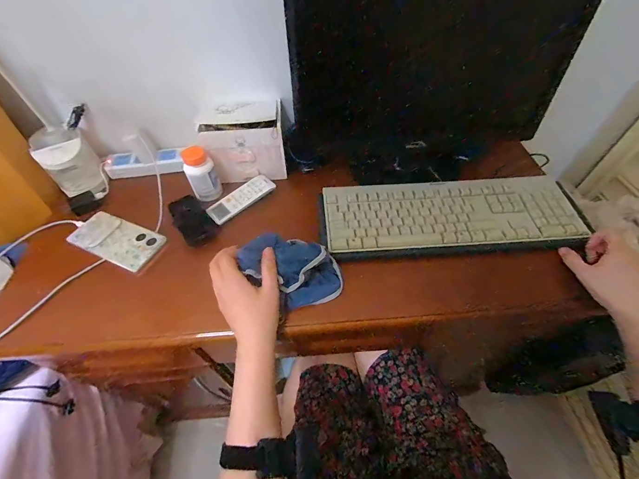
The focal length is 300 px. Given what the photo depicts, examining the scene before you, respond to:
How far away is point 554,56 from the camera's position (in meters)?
0.463

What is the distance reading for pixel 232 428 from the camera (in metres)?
0.347

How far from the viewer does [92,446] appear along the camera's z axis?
654mm

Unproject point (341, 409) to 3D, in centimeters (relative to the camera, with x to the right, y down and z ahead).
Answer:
(3.8, 29.6, 52.5)

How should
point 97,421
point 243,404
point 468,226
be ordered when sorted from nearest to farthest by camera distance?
1. point 243,404
2. point 468,226
3. point 97,421

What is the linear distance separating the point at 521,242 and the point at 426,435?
1.126ft

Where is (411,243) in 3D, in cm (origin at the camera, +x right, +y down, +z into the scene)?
(15.1, 0.6, 49.6)

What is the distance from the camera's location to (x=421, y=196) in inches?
21.78

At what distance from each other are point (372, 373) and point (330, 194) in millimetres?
351

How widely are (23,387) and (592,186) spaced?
54.90 inches

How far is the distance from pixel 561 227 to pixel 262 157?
53.5cm

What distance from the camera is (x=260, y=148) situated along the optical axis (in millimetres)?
564

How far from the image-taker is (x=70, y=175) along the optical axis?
0.593 metres

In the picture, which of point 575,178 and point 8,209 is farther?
point 575,178

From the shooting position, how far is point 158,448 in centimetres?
90.4

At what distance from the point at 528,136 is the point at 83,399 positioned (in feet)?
3.396

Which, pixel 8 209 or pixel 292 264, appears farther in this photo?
pixel 8 209

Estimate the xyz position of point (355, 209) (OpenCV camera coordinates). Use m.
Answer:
(0.064, -0.055, 0.538)

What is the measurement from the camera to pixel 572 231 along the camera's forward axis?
49.2 cm

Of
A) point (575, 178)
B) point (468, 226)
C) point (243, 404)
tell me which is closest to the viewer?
point (243, 404)

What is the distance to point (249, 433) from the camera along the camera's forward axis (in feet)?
1.105

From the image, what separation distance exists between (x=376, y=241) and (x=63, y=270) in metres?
0.551
